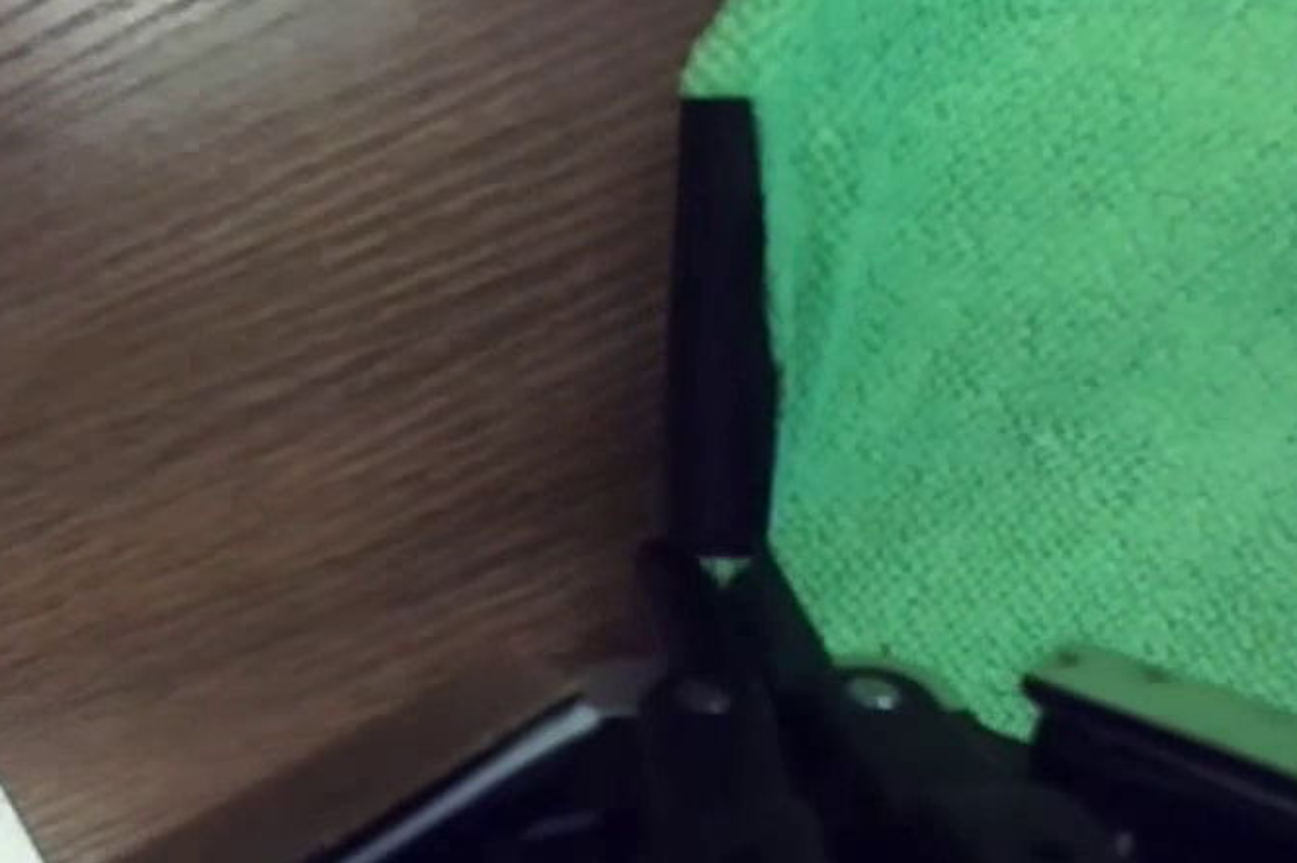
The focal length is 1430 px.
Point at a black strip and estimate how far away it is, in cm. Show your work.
Position in the image: (721, 327)
Edge pixels: (722, 98), (722, 559)
Size in the image = 559 - 98 = 461 px
True size ~ 5.4 cm
Distance from the camera = focal length * true size / size in the image = 1430 * 5.4 / 461 = 16.8 cm
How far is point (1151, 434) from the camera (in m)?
0.192
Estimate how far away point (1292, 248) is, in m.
0.186
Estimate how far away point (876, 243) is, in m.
0.187
